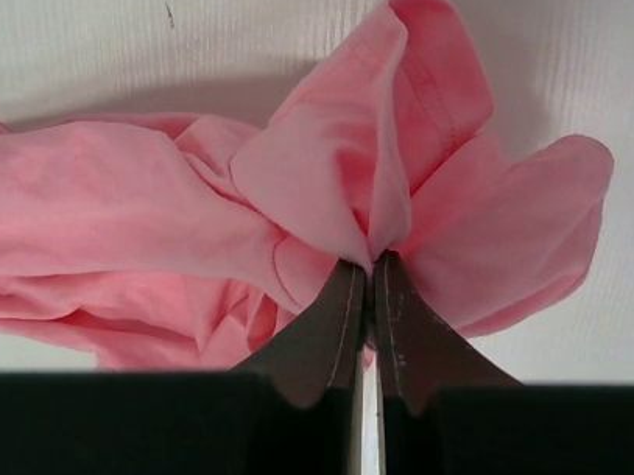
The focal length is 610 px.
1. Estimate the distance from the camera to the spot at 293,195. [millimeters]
From the lens, the spot at 293,195 is about 168mm away.
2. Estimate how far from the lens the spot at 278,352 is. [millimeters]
The scene depth at the spot at 278,352 is 88mm.
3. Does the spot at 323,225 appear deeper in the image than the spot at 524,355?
nope
